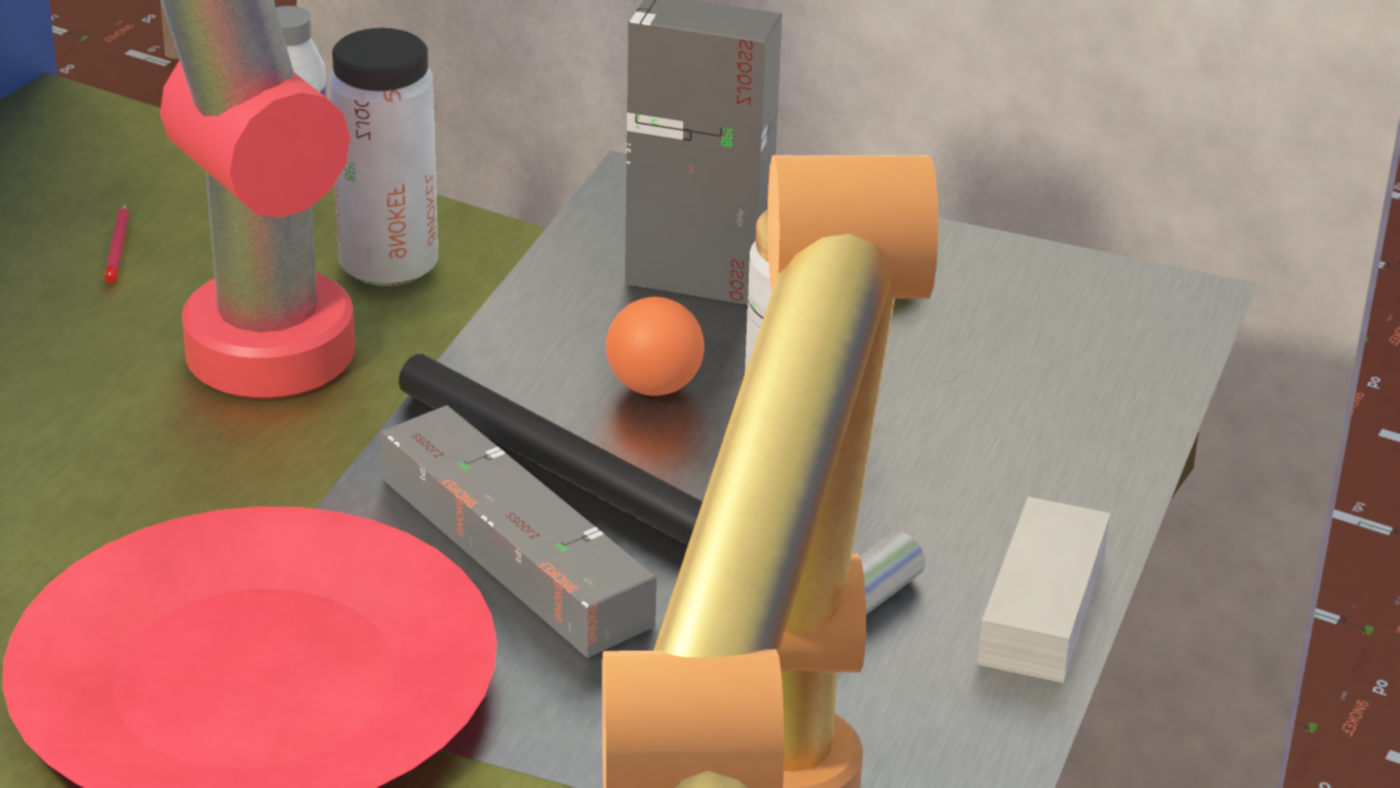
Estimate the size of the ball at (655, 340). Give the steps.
Real span ≈ 5.6 cm
Edge pixels: (655, 297), (655, 395)
Span in the image = 395 − 297 = 98 px
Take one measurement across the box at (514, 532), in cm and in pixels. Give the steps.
Real span ≈ 5.3 cm
Edge pixels: (485, 567), (550, 490)
Span in the image = √((550 − 485)² + (567 − 490)²) = 101 px
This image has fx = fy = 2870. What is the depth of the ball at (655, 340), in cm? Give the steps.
Depth = focal length × real span / span in the image = 2870 × 5.6 / 98 = 164.0 cm
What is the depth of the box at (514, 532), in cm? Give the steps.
Depth = focal length × real span / span in the image = 2870 × 5.3 / 101 = 150.6 cm
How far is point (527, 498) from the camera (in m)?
1.525
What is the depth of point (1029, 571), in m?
1.491
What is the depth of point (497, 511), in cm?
151.5
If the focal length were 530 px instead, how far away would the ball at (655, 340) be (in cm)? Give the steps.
Depth = focal length × real span / span in the image = 530 × 5.6 / 98 = 30.3 cm
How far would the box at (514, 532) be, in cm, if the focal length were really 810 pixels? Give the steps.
Depth = focal length × real span / span in the image = 810 × 5.3 / 101 = 42.5 cm
